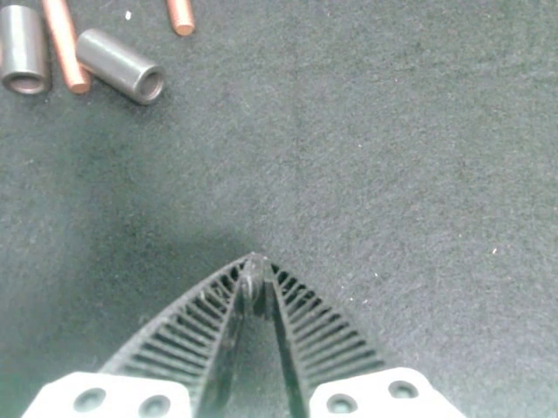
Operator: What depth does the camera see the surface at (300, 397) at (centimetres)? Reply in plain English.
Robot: The range from the camera to the surface at (300, 397) is 8.1 cm.
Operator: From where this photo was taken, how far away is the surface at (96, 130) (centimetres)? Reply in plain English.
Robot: From the lens, the surface at (96, 130) is about 16.4 cm away.
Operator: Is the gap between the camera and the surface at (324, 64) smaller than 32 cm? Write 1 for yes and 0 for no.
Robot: 1
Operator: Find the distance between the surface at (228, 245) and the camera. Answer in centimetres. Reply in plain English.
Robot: The surface at (228, 245) appears at a camera distance of 15.0 cm.
